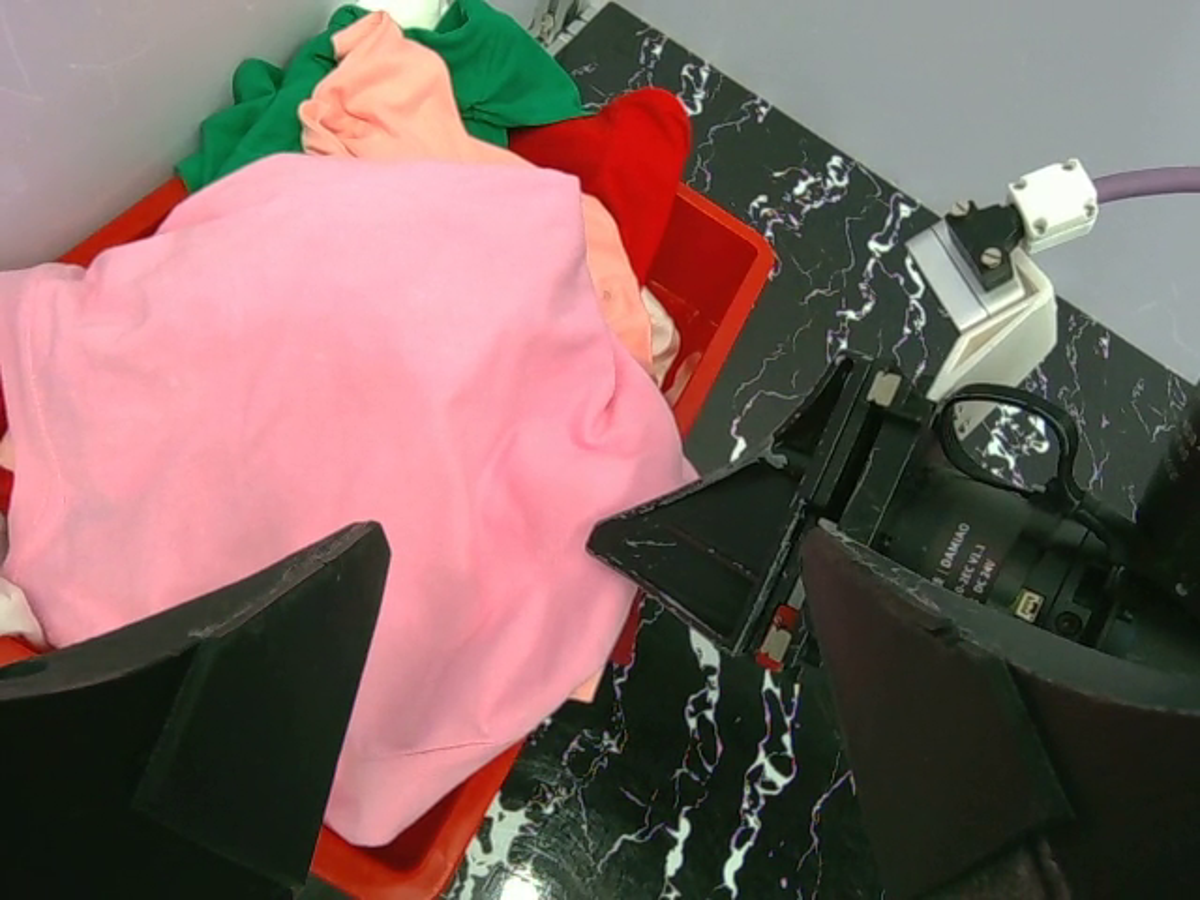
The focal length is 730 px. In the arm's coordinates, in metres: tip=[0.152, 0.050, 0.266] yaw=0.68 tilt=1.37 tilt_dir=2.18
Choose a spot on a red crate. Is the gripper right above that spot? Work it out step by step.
Red crate: at (728, 282)
Where the gripper would land: (471, 686)
Error right in the image ≈ 0.163 m
Error up in the image ≈ 0.295 m
Image right, in the arm's axes = (cos(yaw), sin(yaw)) = (cos(0.68), sin(0.68)) = (0.778, 0.629)
Image up, in the arm's axes = (-sin(yaw), cos(yaw)) = (-0.629, 0.778)
Move = error right × image right + error up × image up = 0.163 × (0.778, 0.629) + 0.295 × (-0.629, 0.778) = (-0.059, 0.332) m
New position = tip + move = (0.152, 0.050) + (-0.059, 0.332) = (0.093, 0.382) m
Length of the move = √((-0.059)² + 0.332²) = 0.337 m
Lined up (within 0.02 m)? 0.337 ≥ 0.02, so no
